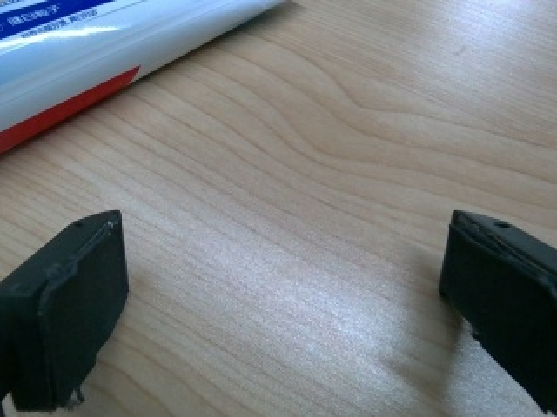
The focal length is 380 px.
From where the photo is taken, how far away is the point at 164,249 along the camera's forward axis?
0.346 feet

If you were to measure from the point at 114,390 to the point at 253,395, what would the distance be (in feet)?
0.110

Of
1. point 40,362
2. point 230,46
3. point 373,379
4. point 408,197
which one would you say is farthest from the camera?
point 230,46

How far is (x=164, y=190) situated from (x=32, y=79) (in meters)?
0.049

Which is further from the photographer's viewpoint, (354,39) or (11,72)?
(354,39)

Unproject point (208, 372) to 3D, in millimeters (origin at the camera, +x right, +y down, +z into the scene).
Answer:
(-17, 40, 92)

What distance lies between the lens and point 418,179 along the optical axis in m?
0.121

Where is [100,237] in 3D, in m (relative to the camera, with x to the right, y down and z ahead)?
(-0.036, 0.006, 0.074)

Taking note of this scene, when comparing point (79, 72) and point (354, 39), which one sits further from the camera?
point (354, 39)

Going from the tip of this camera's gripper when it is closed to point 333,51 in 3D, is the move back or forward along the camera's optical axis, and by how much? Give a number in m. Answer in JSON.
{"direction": "forward", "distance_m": 0.034}

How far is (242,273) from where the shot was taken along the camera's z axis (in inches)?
4.09

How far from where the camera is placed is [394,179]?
121 mm

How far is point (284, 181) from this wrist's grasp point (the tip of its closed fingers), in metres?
0.016

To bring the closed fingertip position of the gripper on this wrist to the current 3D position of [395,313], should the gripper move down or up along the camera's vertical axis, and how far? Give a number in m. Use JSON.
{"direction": "down", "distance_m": 0.021}

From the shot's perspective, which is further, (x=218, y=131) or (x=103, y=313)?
(x=218, y=131)

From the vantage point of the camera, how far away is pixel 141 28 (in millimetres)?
118

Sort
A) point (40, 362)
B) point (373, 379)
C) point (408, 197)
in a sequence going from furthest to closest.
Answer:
point (408, 197) > point (373, 379) > point (40, 362)

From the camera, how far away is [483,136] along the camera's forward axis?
0.131m

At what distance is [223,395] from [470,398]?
5.9 centimetres

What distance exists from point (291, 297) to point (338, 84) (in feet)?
0.265

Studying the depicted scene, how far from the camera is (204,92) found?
0.134 m

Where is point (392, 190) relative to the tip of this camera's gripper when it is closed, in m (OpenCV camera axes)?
(0.035, -0.012, 0.006)

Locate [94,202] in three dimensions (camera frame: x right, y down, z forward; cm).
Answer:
(-5.6, -0.2, 11.1)

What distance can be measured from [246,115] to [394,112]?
0.051m

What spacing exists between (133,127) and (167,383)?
0.267ft

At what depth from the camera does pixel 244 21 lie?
0.144m

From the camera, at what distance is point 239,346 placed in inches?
3.73
